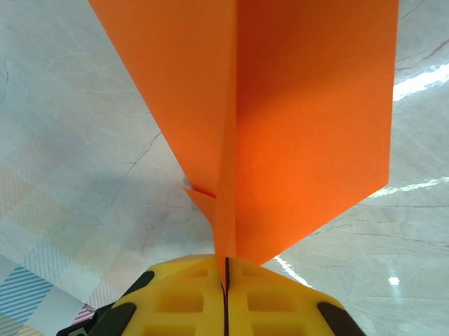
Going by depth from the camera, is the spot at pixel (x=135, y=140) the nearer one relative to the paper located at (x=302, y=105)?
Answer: no
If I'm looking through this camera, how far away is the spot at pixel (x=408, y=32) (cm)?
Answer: Roughly 7.6 cm.
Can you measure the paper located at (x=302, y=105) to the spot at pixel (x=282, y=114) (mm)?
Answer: approx 8 mm
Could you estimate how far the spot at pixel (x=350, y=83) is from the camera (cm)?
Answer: Around 8.8 cm.
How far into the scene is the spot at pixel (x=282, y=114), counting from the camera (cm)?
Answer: I'd say 10.3 cm.
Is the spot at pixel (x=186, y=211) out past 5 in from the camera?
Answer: yes
